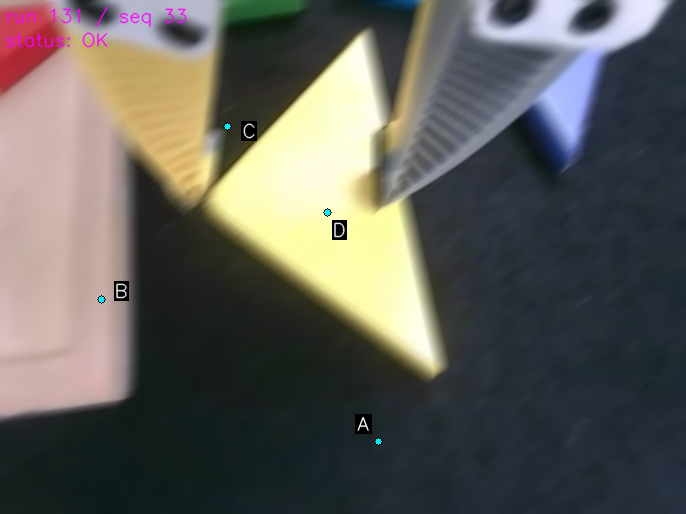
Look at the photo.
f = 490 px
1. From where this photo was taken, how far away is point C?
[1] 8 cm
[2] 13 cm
2
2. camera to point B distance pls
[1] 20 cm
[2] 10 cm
2
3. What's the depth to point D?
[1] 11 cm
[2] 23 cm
1
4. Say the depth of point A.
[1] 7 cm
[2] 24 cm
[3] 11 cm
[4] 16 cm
3
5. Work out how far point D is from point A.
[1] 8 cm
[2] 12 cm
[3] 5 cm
3
